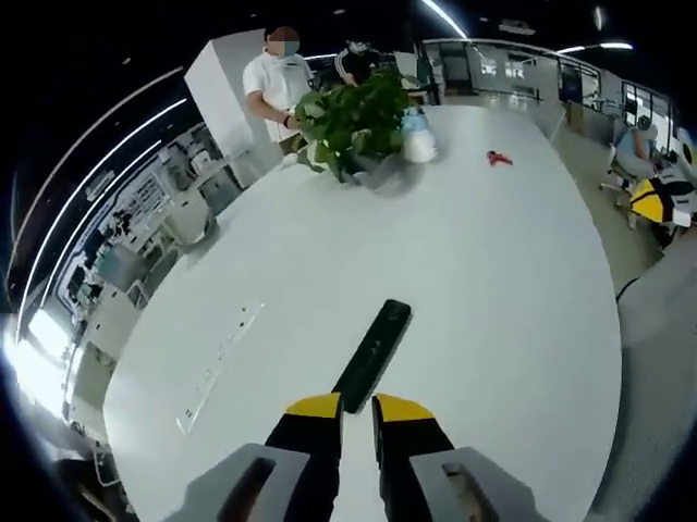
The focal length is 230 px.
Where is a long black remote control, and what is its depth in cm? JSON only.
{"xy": [366, 367], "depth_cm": 25.6}
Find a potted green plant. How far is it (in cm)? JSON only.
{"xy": [350, 124], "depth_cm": 44.7}
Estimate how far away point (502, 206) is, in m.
0.37
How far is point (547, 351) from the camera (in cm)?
19.7
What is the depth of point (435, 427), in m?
0.07
